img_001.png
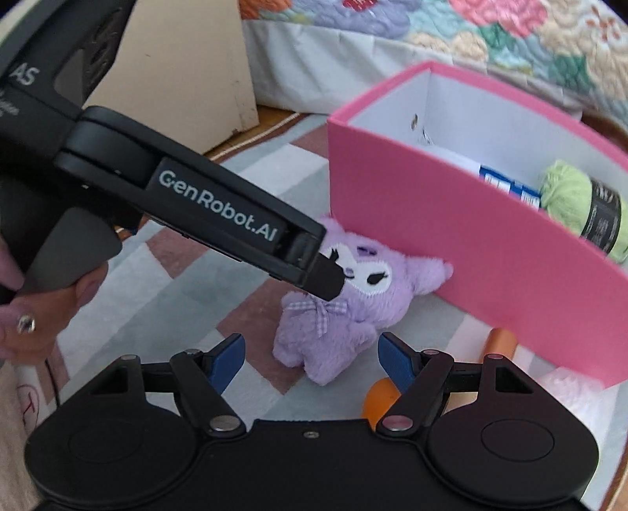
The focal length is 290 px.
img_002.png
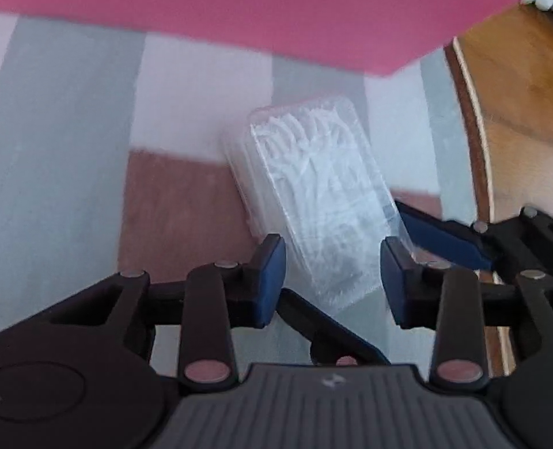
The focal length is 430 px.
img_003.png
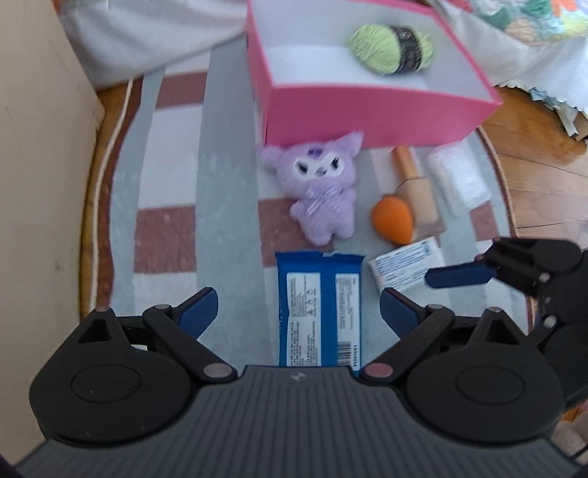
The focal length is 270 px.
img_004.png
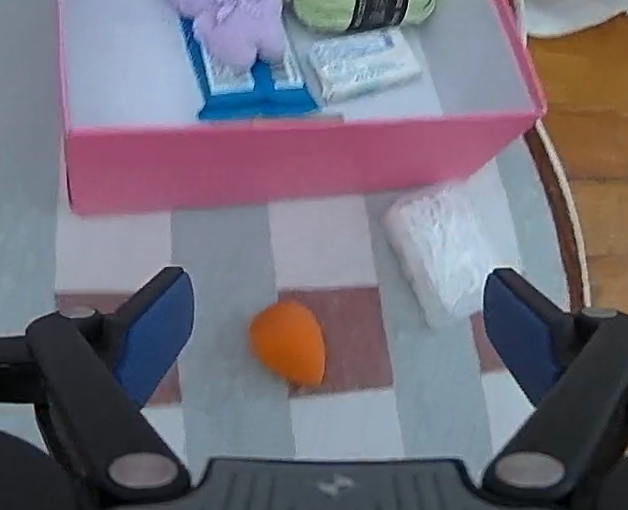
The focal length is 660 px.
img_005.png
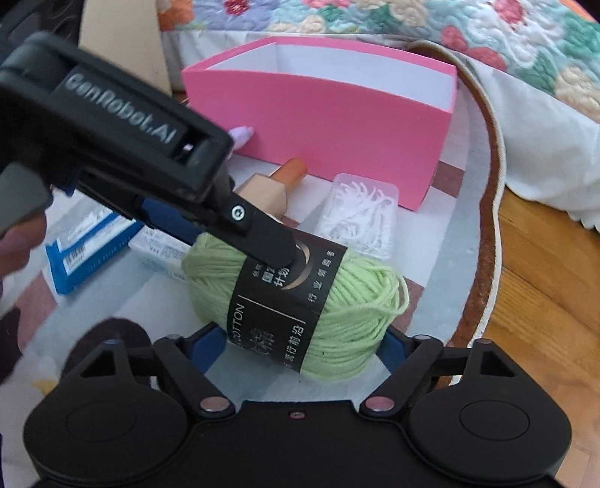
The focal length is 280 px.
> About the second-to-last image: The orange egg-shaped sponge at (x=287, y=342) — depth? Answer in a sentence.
The photo places the orange egg-shaped sponge at (x=287, y=342) at a depth of 370 millimeters.
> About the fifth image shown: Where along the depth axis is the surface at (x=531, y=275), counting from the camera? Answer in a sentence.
The surface at (x=531, y=275) lies at roughly 217 millimeters from the camera.
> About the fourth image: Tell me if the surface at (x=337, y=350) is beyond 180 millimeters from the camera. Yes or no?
Yes.
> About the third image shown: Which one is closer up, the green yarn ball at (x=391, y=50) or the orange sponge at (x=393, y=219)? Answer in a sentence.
Looking at the green yarn ball at (x=391, y=50) and the orange sponge at (x=393, y=219), the camera sits closer to the orange sponge.
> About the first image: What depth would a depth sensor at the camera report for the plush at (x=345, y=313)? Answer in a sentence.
The plush at (x=345, y=313) has a depth from the camera of 170 millimeters.
